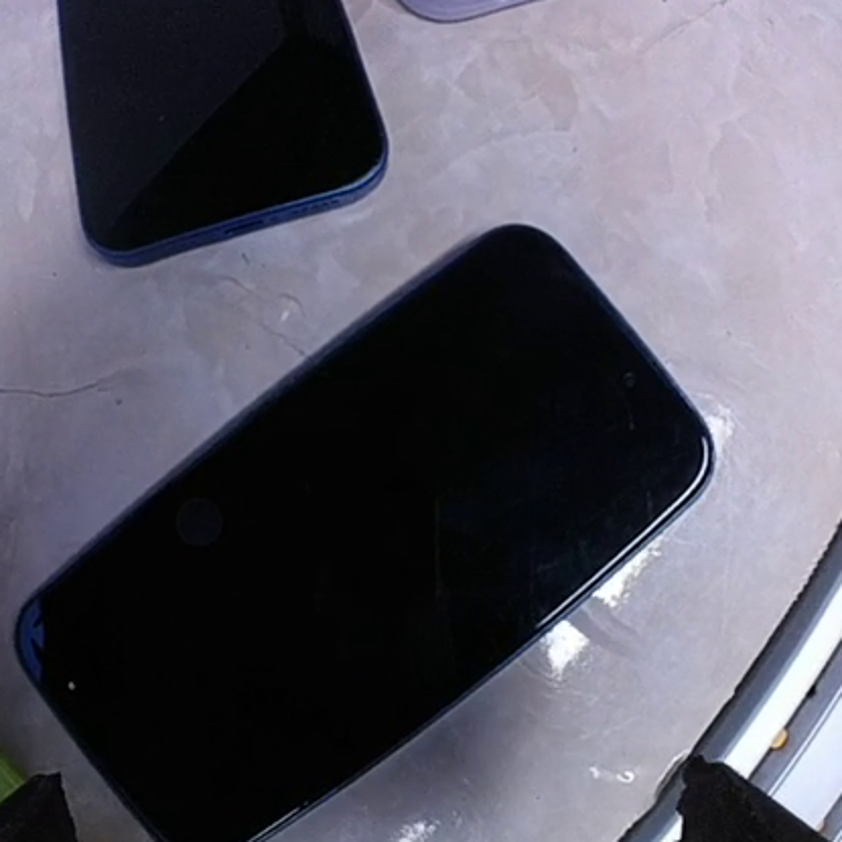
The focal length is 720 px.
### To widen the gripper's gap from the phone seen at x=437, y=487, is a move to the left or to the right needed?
left

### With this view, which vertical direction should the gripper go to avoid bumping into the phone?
down

